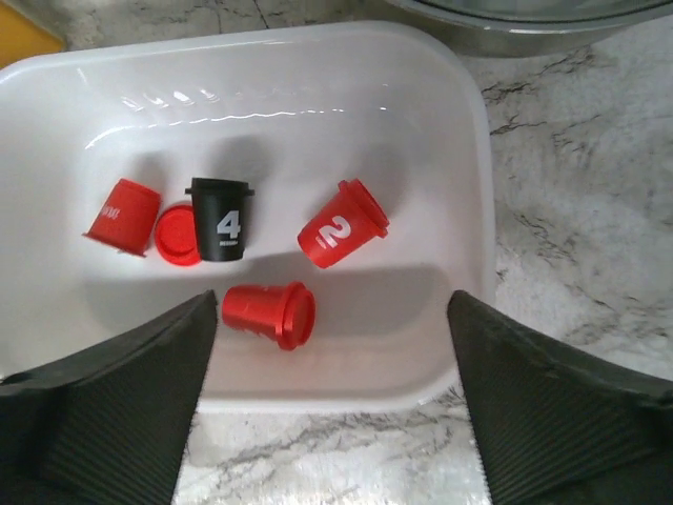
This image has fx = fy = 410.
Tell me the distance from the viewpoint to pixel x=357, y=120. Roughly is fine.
~230 millimetres

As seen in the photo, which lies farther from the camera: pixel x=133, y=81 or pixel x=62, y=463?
pixel x=133, y=81

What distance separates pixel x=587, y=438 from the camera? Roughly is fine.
~67 millimetres

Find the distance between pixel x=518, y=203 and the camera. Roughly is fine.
~227 millimetres

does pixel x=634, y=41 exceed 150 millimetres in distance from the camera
yes

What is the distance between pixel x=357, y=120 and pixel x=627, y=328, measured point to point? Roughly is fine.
~186 millimetres

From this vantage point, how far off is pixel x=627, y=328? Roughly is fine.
~222 millimetres

